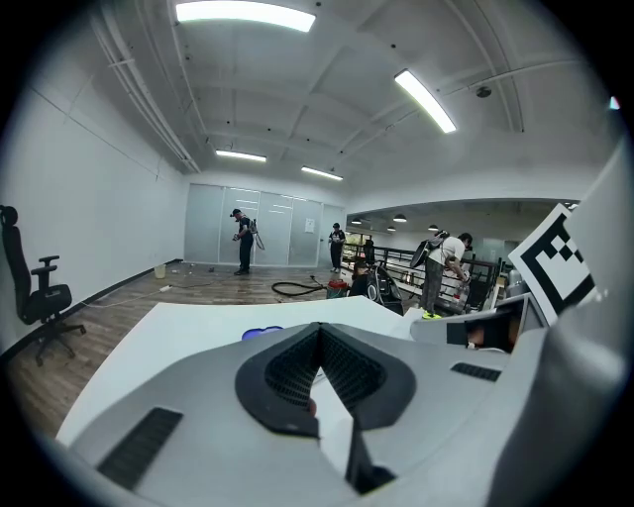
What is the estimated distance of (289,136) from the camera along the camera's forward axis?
3.198 meters

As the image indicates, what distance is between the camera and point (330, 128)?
2.919 m

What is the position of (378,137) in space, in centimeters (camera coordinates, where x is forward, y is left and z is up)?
(287.8, -145.7, 271.0)

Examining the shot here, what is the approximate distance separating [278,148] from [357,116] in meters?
2.329

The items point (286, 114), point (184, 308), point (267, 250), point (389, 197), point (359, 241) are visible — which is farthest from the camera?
point (359, 241)

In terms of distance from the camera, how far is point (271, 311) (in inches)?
19.65

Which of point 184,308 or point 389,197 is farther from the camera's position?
point 389,197

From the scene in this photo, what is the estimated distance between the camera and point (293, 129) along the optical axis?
9.894ft

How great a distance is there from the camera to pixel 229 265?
3.928 meters

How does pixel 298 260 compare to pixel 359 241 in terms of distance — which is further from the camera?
pixel 359 241

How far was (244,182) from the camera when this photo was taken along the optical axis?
398.4 cm

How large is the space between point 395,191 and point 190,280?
4989 mm

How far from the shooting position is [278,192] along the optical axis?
4416 mm

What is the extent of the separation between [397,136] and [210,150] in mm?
4952

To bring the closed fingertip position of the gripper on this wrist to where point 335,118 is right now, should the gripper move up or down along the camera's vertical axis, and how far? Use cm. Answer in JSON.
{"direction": "up", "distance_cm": 293.2}

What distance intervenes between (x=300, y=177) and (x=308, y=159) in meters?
0.629

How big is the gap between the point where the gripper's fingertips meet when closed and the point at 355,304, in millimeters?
576

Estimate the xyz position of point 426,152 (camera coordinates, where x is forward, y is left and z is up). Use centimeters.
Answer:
(248.2, -239.0, 218.8)

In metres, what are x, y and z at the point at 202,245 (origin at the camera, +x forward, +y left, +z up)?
(3.716, 3.303, 0.195)

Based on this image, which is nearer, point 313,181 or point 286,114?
point 286,114

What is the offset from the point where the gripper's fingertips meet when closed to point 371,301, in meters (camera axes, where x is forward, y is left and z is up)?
(0.560, -0.253, -0.184)

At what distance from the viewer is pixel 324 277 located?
12.685 ft

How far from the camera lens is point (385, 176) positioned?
12.022ft

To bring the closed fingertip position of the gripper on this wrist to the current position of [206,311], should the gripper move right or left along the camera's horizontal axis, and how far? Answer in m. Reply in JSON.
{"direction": "left", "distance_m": 0.370}

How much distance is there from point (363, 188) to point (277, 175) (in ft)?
9.068

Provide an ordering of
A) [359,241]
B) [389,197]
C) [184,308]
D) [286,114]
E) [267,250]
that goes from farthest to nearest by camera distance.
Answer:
[359,241] → [267,250] → [389,197] → [286,114] → [184,308]

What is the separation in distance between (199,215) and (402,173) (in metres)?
5.562
